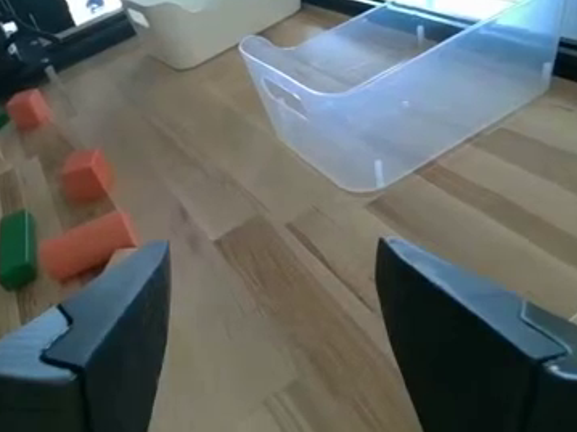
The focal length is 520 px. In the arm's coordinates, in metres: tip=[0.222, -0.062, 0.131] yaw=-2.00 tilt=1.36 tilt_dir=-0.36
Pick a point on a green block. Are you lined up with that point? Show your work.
Green block: pixel (18, 243)
Spot straight below the gripper: below the image
Gap right in the image ≈ -0.212 m
Gap up in the image ≈ 0.209 m
Image right, in the arm's axes = (cos(yaw), sin(yaw)) = (cos(-2.00), sin(-2.00)) = (-0.416, -0.909)
Image up, in the arm's axes = (-sin(yaw), cos(yaw)) = (0.909, -0.416)
Move = gap right · image right + gap up · image up = -0.212 · (-0.416, -0.909) + 0.209 · (0.909, -0.416) = (0.278, 0.106) m
New position = tip + move = (0.222, -0.062) + (0.278, 0.106) = (0.500, 0.044) m
Distance to move = √(0.278² + 0.106²) = 0.298 m
Lined up (within 0.02 m)? 0.298 ≥ 0.02, so no
